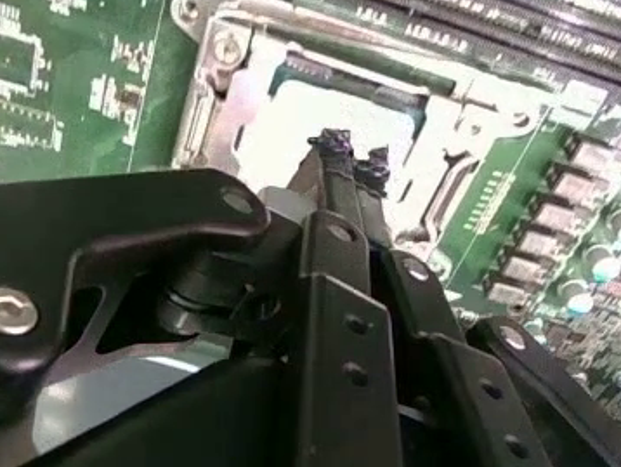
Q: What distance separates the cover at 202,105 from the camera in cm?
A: It's about 18.6 centimetres away.
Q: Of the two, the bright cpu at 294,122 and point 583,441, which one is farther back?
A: The bright cpu at 294,122 is the farther one.
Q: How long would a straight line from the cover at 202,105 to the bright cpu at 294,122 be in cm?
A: About 2.5 centimetres, straight-line.
